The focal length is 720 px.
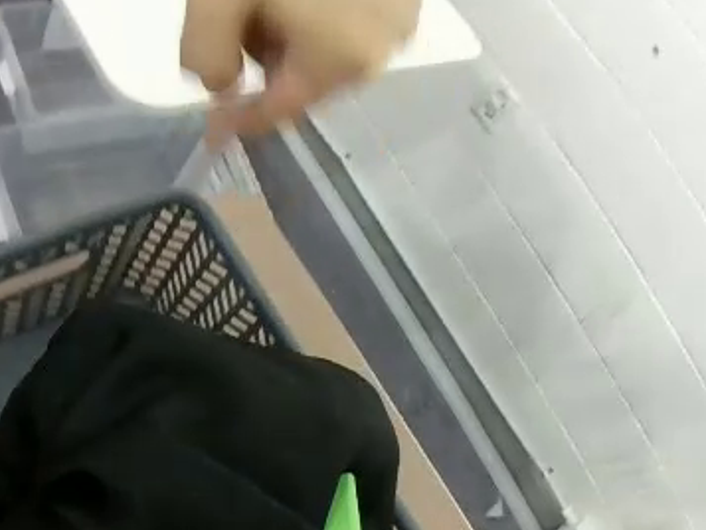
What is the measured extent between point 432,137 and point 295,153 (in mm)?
428

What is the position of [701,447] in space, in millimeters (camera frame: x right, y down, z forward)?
(785, 398, 1438)

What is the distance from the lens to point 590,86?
1.41m

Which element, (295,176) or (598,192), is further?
(295,176)

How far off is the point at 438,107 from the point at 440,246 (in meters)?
0.36

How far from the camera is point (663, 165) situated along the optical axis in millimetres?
1347

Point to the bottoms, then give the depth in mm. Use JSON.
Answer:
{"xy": [173, 481], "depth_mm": 101}

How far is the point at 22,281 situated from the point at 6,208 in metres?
1.03

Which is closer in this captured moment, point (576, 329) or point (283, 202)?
point (576, 329)

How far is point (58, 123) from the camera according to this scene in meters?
1.39

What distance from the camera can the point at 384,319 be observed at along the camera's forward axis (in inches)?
73.61

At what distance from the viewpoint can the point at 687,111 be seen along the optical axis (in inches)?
50.43

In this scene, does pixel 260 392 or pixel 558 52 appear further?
pixel 558 52

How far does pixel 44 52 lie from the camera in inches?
62.10

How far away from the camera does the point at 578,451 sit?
66.74 inches

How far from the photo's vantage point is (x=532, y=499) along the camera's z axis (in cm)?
182.3

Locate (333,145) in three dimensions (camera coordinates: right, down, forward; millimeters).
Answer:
(-54, -337, 1998)

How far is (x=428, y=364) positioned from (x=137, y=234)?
150.5cm
